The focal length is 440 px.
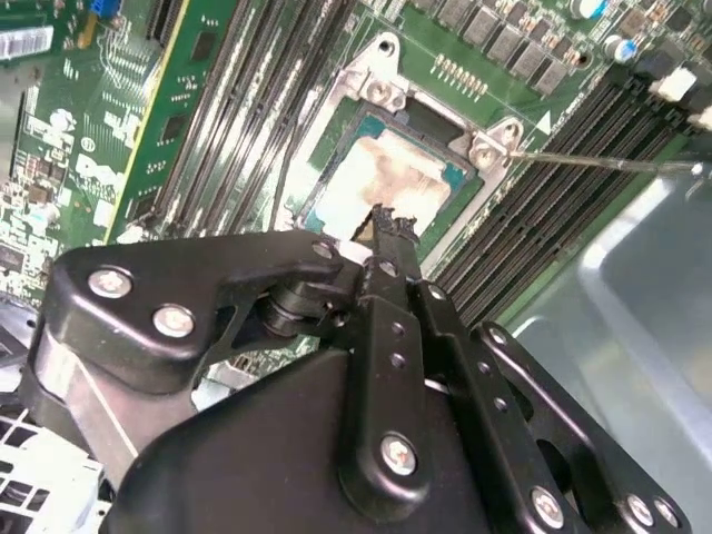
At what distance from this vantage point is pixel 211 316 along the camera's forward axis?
0.07 m

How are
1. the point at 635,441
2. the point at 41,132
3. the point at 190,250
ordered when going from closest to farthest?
1. the point at 190,250
2. the point at 635,441
3. the point at 41,132

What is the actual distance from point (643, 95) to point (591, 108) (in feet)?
0.05

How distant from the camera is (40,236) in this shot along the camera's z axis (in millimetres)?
194

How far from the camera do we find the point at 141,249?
3.12 inches

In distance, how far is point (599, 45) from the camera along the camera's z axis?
150mm

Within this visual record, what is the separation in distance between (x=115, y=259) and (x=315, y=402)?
0.04 m

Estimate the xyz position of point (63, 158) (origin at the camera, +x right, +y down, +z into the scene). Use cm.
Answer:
(-11.6, -4.2, 17.4)

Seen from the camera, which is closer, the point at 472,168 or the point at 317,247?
the point at 317,247

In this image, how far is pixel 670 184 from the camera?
0.569 feet

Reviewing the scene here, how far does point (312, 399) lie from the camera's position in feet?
0.24

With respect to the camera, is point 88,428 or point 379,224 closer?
point 88,428

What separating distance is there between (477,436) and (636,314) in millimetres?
119

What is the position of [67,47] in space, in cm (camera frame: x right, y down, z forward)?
(-8.8, -6.7, 13.5)

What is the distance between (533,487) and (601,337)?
122 mm

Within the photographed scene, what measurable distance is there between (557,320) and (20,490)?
0.881ft

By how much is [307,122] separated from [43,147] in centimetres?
10.5

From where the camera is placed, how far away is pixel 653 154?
0.555 feet

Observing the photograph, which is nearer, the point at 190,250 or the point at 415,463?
the point at 415,463

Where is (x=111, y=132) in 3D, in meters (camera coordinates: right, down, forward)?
(-0.093, -0.051, 0.168)

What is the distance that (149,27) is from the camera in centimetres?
14.2

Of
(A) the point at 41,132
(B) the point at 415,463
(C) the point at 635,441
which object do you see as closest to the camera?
(B) the point at 415,463

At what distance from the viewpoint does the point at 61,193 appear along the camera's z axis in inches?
7.18
